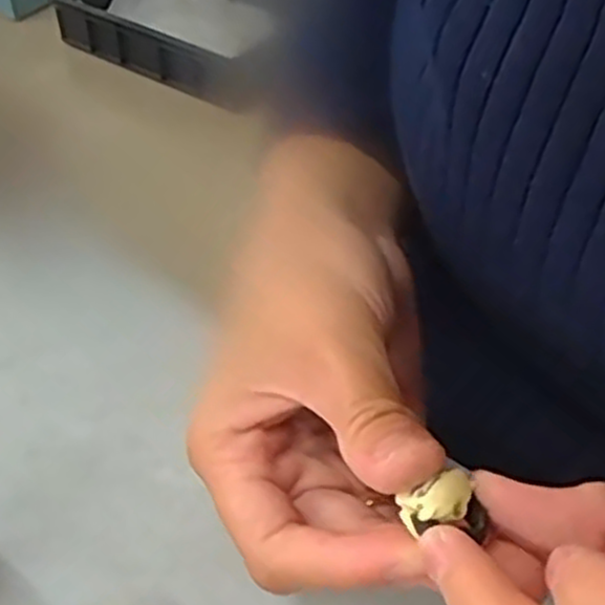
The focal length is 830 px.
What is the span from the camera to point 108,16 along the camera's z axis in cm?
202.3

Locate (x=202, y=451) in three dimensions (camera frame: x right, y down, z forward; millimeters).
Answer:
(-27, 40, 217)

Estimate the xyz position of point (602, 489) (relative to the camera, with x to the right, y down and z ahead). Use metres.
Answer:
(0.062, 0.039, 0.175)

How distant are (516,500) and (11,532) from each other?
155 millimetres

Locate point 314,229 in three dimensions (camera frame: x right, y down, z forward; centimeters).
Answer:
(0.3, -2.0, 24.1)

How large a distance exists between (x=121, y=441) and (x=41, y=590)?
59 millimetres

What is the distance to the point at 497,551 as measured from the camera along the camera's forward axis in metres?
0.176

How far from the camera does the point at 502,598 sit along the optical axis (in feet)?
0.478

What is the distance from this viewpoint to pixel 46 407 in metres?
0.285

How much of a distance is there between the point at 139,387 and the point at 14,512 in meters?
0.063

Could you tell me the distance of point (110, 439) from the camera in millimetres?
274

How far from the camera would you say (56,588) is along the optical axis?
0.231 metres

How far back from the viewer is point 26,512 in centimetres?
25.0

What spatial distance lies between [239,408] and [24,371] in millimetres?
117

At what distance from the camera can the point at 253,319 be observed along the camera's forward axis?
0.225m

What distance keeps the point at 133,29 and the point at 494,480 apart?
202.4 cm

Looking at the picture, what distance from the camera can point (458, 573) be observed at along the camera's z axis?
0.154 metres

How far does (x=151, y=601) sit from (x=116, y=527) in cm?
2.9
